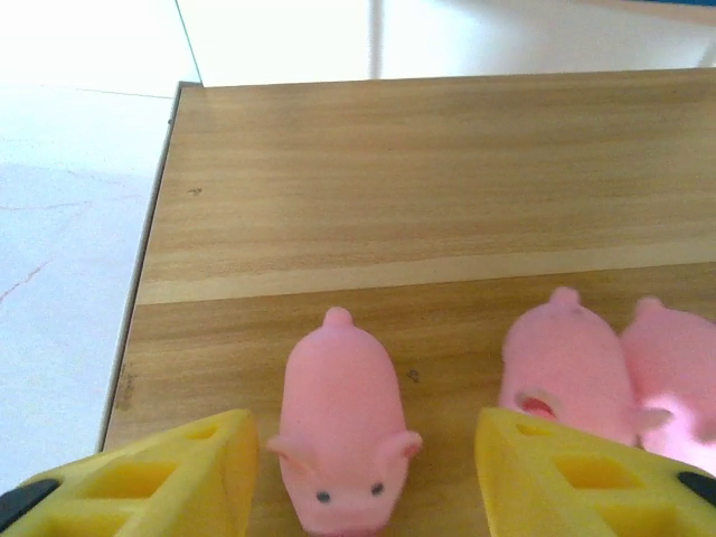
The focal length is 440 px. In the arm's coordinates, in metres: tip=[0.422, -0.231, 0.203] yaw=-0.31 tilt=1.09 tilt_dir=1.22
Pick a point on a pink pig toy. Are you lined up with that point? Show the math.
Pink pig toy: at (344, 446)
Going straight down, the gripper lands at: (365, 431)
Error right in the picture ≈ -0.004 m
Error up in the picture ≈ -0.003 m
Picture right, in the arm's axes = (cos(yaw), sin(yaw)) = (cos(-0.31), sin(-0.31)) = (0.952, -0.305)
Picture up, in the arm's axes = (-sin(yaw), cos(yaw)) = (0.305, 0.952)
Move = error right × picture right + error up × picture up = -0.004 × (0.952, -0.305) + (-0.003) × (0.305, 0.952) = (-0.005, -0.002) m
Target = tip + move = (0.422, -0.231) + (-0.005, -0.002) = (0.417, -0.233) m
Distance to move = √((-0.005)² + (-0.002)²) = 0.005 m
Lined up (within 0.02 m)? 0.005 < 0.02, so yes
